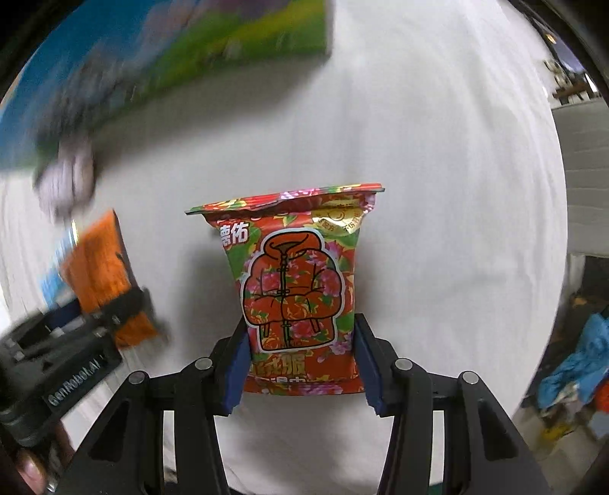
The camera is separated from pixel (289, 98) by 11.8 centimeters.
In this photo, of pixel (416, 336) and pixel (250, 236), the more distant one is pixel (416, 336).
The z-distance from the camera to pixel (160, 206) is 13.7 centimeters.
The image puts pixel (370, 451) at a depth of 17.5 centimeters.
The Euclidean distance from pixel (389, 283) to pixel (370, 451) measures 19.2 centimeters.
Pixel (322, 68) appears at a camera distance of 11.1 centimeters.
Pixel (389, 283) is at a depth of 13.6 centimeters.
